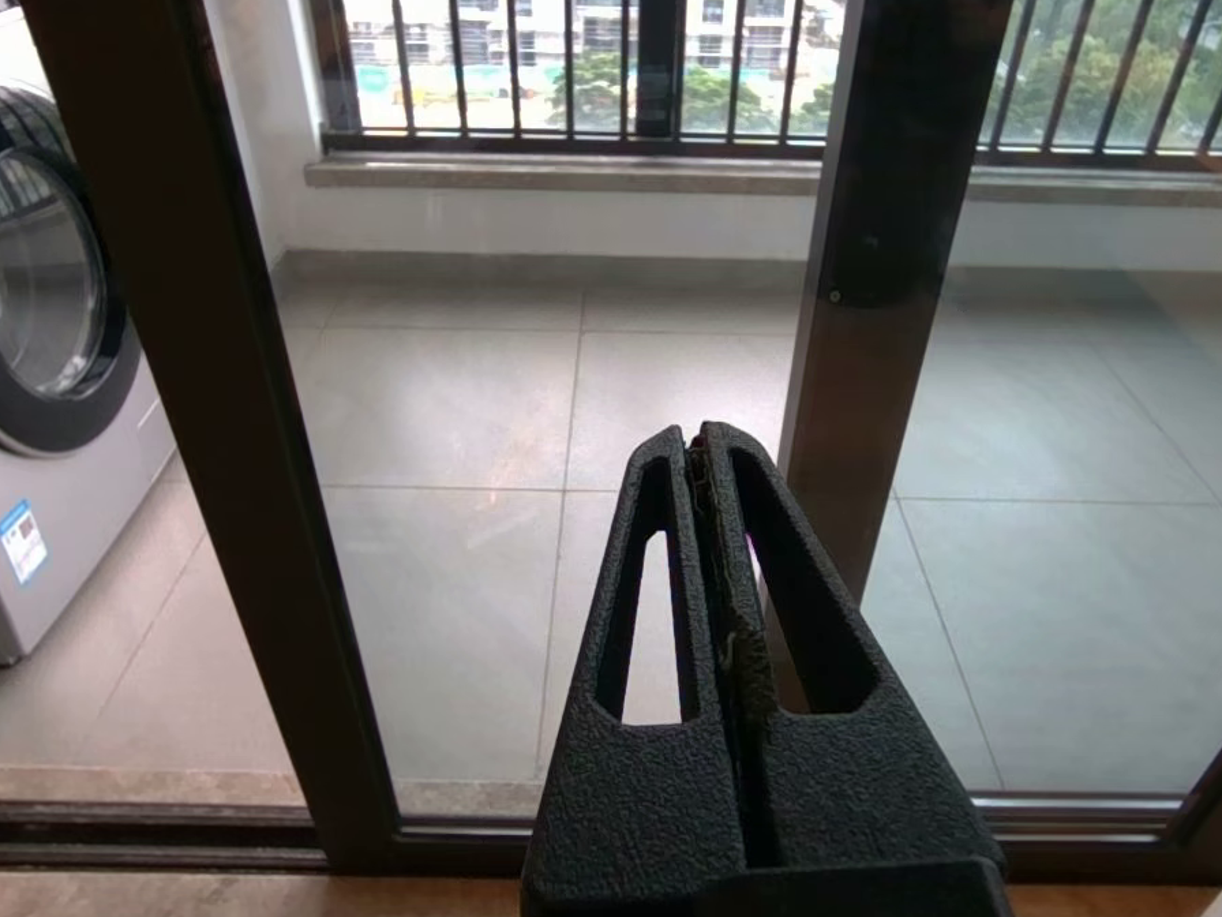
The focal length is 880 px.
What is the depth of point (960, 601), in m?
0.764
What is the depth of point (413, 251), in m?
0.563
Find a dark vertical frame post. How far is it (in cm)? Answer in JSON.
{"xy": [921, 33], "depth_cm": 48.6}
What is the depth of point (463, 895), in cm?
96.4
